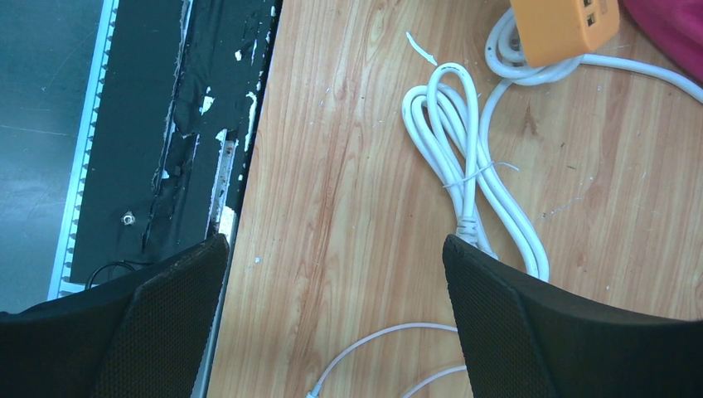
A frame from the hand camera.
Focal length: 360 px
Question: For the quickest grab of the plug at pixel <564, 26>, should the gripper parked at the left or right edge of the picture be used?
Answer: Right.

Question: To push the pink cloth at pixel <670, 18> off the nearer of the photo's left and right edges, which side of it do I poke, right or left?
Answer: Left.

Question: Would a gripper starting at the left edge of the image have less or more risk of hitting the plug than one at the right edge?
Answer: Less.

